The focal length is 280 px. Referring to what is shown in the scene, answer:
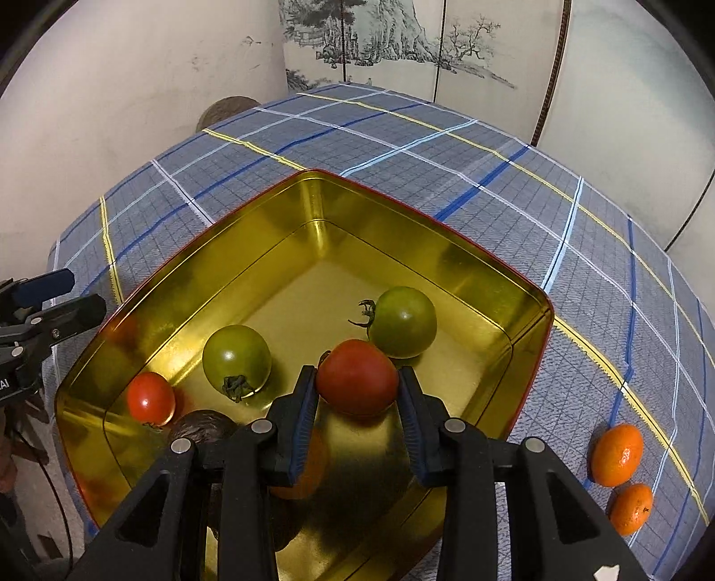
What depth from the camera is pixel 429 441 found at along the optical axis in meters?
0.071

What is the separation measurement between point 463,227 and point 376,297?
0.341 ft

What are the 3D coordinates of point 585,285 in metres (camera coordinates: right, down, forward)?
(0.201, -0.015, 0.178)

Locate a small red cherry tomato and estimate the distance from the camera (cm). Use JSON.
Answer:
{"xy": [150, 398], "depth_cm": 10.8}

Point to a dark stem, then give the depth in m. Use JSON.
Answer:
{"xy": [370, 314], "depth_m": 0.134}

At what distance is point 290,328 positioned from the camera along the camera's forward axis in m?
0.160

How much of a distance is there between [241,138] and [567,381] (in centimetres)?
46.0

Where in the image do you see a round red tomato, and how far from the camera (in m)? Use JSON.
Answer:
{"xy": [357, 377], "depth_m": 0.100}

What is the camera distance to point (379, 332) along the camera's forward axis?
0.132 meters

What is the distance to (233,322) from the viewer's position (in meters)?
0.162

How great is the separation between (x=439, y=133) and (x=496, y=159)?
3.54 inches

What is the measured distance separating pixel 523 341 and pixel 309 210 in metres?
0.167

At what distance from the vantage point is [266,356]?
0.127 m

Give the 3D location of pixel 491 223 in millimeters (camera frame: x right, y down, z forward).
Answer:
(120, -70, 214)

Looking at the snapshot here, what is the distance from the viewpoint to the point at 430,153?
0.280 metres

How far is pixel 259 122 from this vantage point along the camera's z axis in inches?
13.98

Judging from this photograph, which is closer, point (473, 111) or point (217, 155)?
point (217, 155)

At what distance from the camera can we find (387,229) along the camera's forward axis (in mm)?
166

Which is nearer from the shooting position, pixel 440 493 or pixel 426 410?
pixel 426 410

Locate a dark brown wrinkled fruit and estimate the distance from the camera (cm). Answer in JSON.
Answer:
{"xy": [201, 424], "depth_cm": 10.1}

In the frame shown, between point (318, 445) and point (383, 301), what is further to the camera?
point (383, 301)
